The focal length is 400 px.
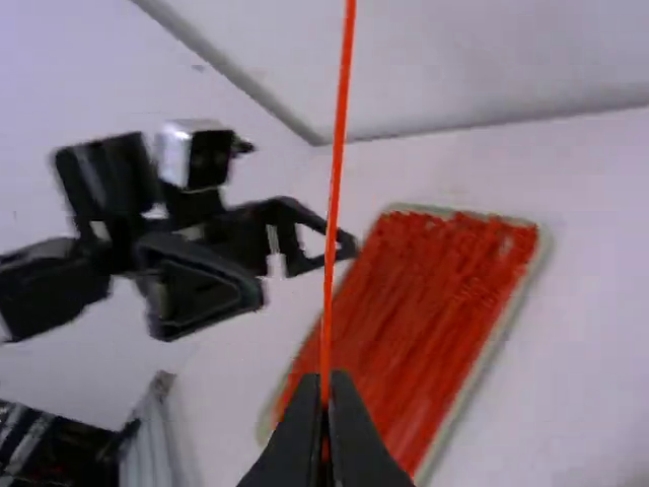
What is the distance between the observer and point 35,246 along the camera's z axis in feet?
1.056

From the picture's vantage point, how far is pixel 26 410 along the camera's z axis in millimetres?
1528

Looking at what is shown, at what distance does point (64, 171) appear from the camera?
291 millimetres

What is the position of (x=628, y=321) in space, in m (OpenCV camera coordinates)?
(0.219, 0.053, 0.285)

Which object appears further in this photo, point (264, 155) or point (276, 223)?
point (264, 155)

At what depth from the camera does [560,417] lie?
28.6cm

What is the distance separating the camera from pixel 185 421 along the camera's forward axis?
28.70 inches

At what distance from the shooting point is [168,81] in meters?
0.791

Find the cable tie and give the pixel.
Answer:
(337, 183)

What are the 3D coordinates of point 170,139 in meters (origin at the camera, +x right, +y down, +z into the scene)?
(-0.100, -0.070, 0.255)

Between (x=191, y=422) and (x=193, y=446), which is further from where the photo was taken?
(x=191, y=422)

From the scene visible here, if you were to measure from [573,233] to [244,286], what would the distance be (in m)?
0.302

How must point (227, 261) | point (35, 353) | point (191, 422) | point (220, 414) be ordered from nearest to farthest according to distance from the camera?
point (227, 261)
point (220, 414)
point (191, 422)
point (35, 353)

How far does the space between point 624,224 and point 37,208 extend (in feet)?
2.869

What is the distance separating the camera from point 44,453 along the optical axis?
156.7cm

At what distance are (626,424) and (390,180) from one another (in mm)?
443

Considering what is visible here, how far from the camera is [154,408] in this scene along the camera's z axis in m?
0.790

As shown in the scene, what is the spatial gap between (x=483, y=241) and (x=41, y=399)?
869 millimetres
